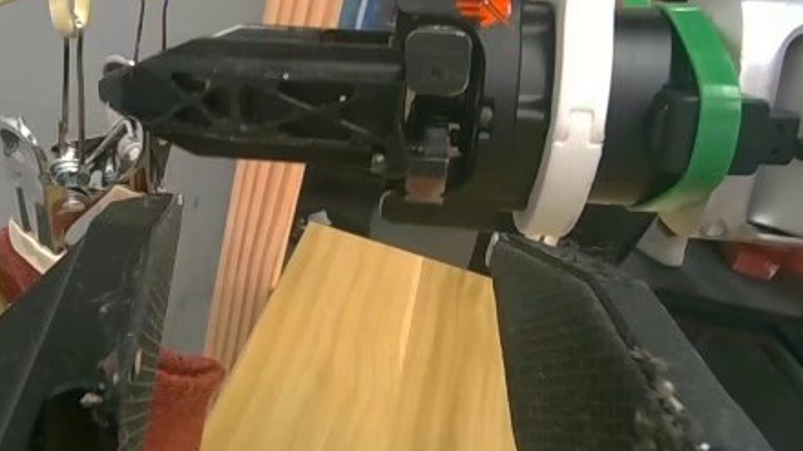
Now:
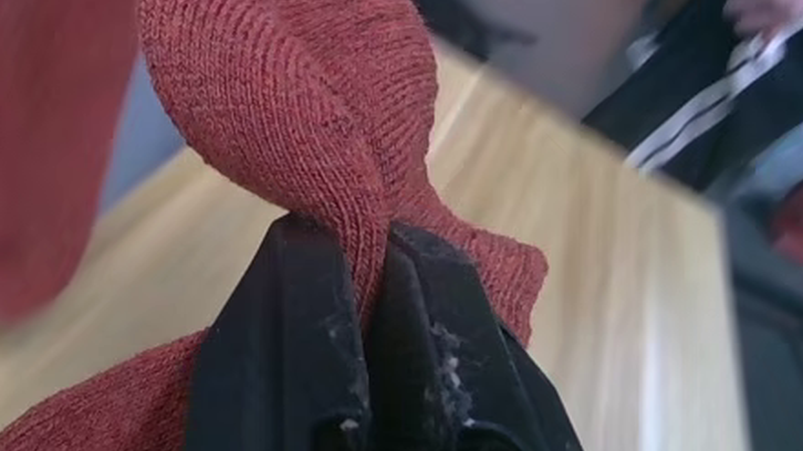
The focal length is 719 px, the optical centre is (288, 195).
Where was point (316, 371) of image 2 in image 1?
on the gripper
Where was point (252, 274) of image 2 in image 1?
on the gripper
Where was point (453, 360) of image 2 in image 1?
on the gripper
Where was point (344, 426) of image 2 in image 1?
on the gripper
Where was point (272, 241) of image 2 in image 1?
on the gripper
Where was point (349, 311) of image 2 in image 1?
on the gripper
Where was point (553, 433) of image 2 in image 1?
on the gripper
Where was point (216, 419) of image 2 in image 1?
on the gripper
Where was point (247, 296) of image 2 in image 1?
on the gripper
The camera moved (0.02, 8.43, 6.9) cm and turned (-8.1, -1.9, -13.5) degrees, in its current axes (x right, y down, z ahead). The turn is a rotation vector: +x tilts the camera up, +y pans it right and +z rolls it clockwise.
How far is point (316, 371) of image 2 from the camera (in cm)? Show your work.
Same point in image 1: it moves with the camera, so can't triangulate
Depth ≈ 6.4 cm
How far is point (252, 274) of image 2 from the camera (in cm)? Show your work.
Same point in image 1: it moves with the camera, so can't triangulate
Depth ≈ 8.3 cm
